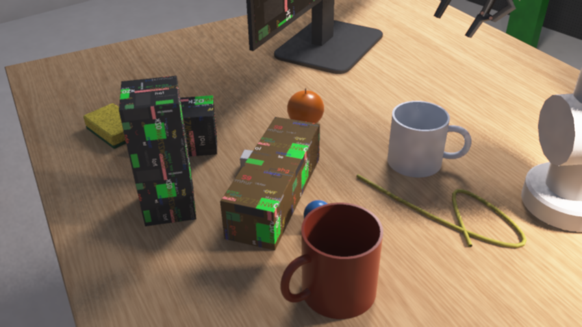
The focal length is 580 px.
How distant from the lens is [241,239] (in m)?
0.755

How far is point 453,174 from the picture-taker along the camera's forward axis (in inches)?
34.26

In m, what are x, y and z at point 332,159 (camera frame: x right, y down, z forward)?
(0.066, -0.007, 0.905)

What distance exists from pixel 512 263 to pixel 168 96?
1.560 ft

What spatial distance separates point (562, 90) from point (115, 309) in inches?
34.10

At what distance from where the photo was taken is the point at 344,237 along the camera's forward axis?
700 millimetres

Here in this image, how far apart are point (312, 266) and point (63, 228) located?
1.218ft

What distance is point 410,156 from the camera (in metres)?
0.846

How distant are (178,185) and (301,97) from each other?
0.945 ft

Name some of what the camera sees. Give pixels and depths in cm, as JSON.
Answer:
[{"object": "box", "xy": [158, 149], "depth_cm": 71.7}, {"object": "mug", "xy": [421, 145], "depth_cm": 82.9}, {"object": "monitor", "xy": [305, 45], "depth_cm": 121.0}]

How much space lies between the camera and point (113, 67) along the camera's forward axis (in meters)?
1.166

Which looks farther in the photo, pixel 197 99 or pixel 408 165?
pixel 197 99

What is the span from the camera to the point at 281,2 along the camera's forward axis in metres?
0.983

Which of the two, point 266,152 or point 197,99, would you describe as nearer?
point 266,152

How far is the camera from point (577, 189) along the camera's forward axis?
75.2 centimetres

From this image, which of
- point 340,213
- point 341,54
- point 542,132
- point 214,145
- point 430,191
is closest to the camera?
point 340,213

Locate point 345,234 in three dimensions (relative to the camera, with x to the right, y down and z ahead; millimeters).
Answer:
(66, 86, 696)

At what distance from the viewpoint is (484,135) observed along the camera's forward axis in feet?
3.120
